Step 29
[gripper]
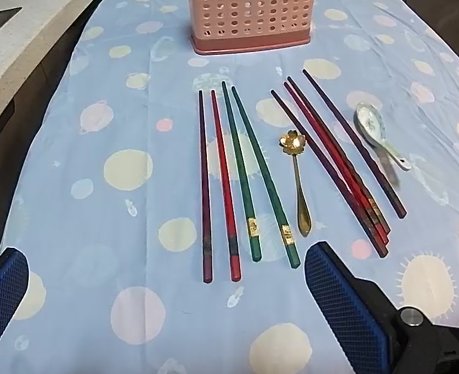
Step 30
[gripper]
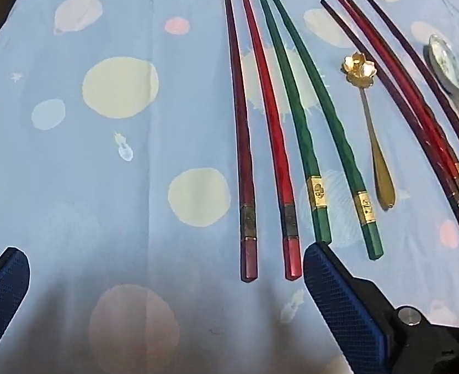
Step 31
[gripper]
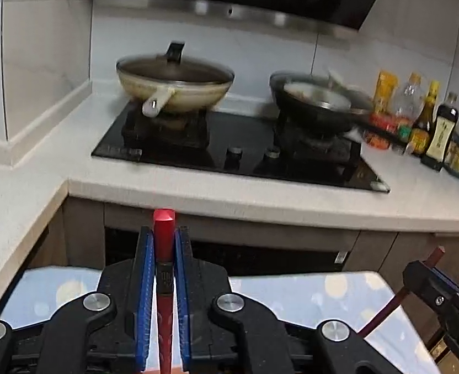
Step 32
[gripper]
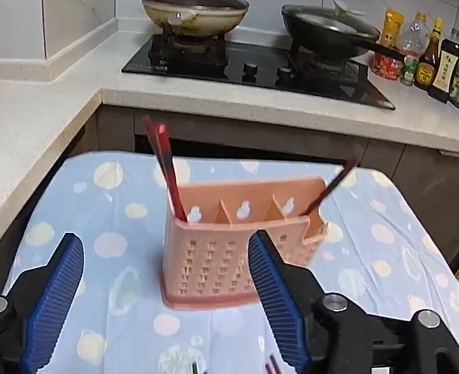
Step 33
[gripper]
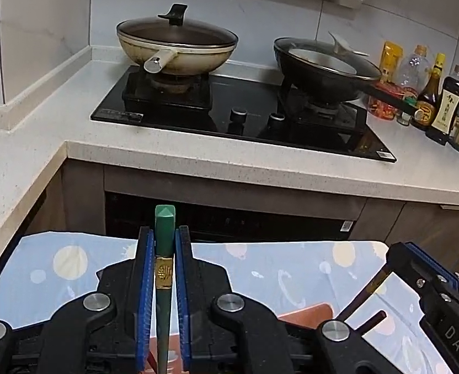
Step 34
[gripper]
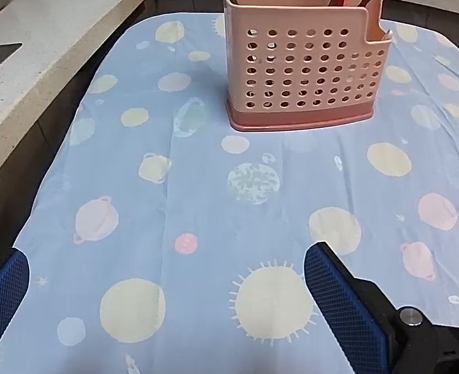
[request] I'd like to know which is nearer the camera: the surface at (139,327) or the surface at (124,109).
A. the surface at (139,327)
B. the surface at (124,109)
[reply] A
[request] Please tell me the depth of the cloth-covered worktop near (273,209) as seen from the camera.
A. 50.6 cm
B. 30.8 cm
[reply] B
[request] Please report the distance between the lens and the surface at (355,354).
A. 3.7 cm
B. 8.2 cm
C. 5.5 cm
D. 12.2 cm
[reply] B
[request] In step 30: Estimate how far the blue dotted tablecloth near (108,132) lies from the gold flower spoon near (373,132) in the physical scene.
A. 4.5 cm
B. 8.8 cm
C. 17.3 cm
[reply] C
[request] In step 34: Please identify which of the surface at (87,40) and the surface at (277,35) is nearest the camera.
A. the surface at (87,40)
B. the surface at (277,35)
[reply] B
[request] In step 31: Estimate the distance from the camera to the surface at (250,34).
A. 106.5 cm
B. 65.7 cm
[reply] A
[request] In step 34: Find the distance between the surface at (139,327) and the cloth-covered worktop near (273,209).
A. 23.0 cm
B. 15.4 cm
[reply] B
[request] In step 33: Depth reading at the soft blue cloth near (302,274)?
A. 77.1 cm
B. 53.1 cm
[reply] B
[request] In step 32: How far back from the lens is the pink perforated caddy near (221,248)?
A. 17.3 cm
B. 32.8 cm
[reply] B
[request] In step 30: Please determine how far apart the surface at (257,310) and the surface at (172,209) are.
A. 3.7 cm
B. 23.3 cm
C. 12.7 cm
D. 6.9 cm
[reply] D
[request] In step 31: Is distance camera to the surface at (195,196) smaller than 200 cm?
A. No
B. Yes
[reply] B
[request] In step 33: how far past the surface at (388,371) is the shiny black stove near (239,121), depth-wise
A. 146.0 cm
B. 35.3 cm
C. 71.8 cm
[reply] C
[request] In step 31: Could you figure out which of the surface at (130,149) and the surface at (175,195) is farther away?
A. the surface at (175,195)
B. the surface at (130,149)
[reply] B
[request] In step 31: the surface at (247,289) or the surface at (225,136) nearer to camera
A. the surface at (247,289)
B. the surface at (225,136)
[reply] A
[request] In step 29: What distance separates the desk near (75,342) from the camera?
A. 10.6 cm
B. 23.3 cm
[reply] B
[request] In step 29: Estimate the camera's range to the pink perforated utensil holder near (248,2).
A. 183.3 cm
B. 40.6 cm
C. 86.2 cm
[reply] B
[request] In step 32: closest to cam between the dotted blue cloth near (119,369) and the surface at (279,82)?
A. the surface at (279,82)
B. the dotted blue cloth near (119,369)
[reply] B
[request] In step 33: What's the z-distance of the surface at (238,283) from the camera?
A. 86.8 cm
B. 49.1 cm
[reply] B
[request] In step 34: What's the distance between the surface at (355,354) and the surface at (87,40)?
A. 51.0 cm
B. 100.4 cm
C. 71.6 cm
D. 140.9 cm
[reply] A
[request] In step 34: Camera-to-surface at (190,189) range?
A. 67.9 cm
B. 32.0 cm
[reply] B
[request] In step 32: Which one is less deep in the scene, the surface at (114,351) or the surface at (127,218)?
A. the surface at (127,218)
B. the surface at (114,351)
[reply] B
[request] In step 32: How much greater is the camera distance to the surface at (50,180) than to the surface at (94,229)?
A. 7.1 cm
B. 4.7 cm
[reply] A
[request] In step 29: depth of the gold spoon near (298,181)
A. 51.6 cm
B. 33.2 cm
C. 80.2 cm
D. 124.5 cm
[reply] B
